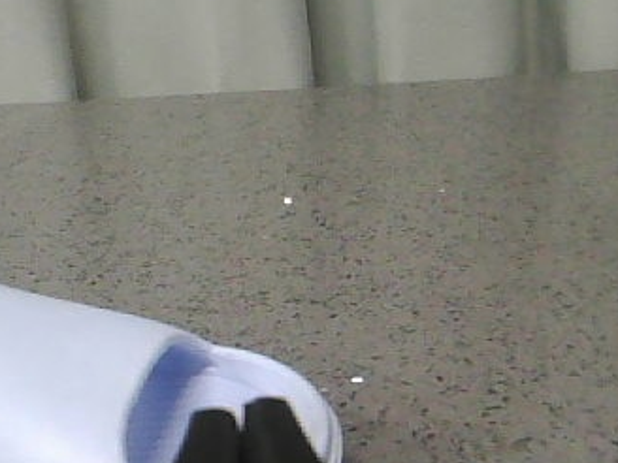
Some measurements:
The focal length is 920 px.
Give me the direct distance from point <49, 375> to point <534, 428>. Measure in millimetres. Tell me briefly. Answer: I'd say 138 mm.
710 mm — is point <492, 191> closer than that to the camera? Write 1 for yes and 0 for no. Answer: 1
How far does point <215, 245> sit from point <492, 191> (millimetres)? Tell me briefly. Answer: Roughly 135 mm in a straight line.
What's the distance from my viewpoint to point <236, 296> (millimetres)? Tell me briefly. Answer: Roughly 356 mm.
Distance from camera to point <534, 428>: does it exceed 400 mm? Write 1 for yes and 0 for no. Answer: 0
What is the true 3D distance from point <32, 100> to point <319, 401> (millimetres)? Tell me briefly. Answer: Somewhere around 460 mm.
